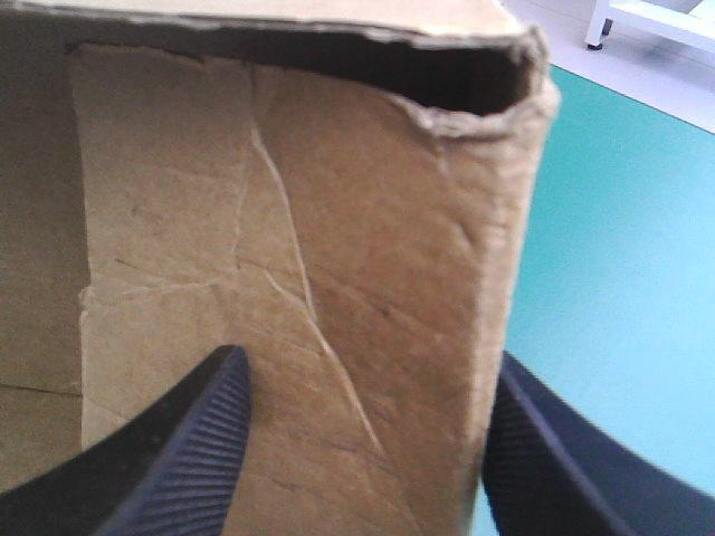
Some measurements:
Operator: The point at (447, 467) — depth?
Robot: 0.107 metres.
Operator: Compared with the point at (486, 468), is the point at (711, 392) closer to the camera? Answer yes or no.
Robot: No.
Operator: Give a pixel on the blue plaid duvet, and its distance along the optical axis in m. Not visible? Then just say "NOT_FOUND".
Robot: NOT_FOUND
